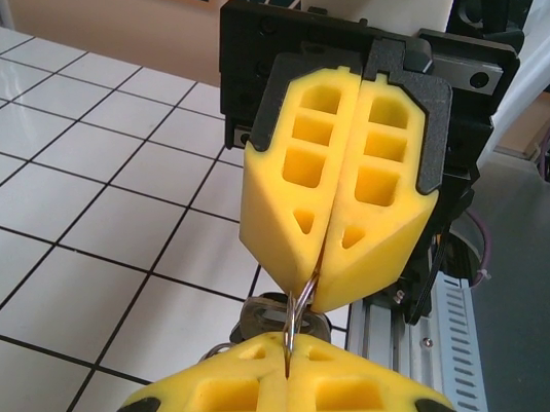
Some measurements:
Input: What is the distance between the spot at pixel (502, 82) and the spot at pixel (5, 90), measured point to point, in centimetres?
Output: Roughly 64.9 cm.
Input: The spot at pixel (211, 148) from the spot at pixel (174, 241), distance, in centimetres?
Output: Roughly 17.6 cm.
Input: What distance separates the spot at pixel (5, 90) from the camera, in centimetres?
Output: Roughly 57.7 cm.
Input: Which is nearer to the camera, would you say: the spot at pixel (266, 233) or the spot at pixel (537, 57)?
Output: The spot at pixel (266, 233).
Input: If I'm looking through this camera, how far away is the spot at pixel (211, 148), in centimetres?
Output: Roughly 56.1 cm.
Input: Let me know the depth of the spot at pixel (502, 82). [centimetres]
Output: Roughly 13.7 cm.
